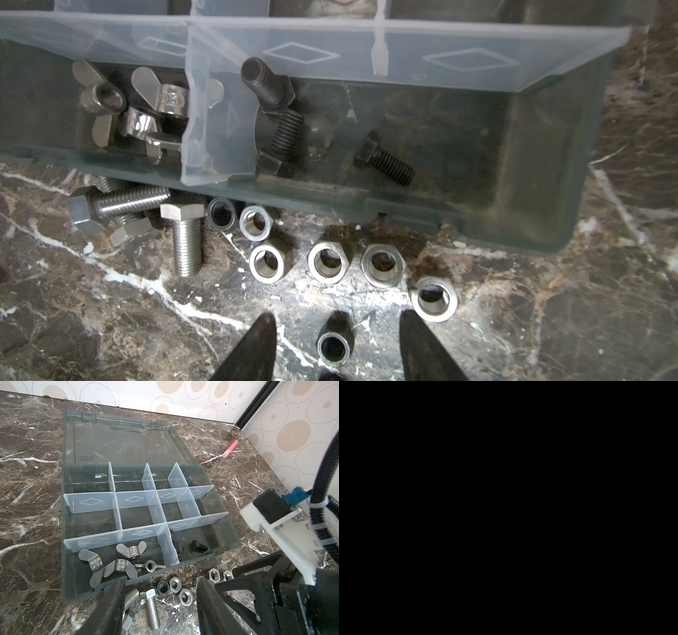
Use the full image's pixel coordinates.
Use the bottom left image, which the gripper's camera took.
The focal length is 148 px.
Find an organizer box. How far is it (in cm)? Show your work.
Pixel: (232, 536)
Endpoints: (61, 507), (225, 507)
Apparent size = 225 - 61 = 164 px
True size ≈ 30.1 cm
Depth = focal length * true size / apparent size = 148 * 30.1 / 164 = 27.2 cm
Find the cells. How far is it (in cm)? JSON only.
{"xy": [133, 518], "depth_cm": 29.0}
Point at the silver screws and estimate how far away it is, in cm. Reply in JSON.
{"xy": [151, 608], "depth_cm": 21.5}
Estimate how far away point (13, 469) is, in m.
0.264
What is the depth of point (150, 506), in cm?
29.9
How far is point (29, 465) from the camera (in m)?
0.277
